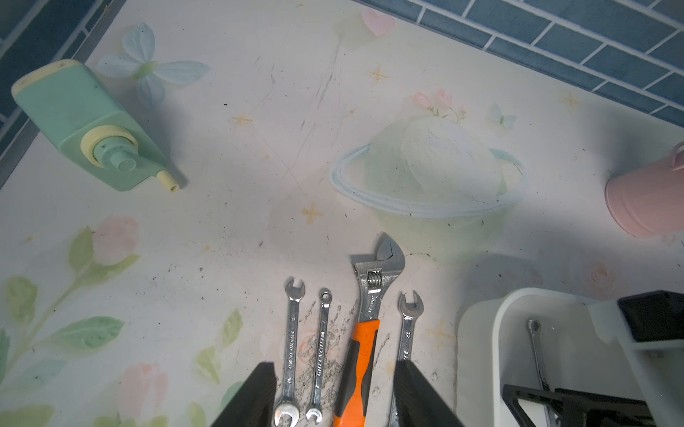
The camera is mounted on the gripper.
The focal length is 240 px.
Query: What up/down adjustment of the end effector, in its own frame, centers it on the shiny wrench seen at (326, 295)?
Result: 84 mm down
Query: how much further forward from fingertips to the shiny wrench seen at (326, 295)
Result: 130 mm
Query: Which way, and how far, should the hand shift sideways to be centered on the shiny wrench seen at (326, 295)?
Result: 9 mm to the left
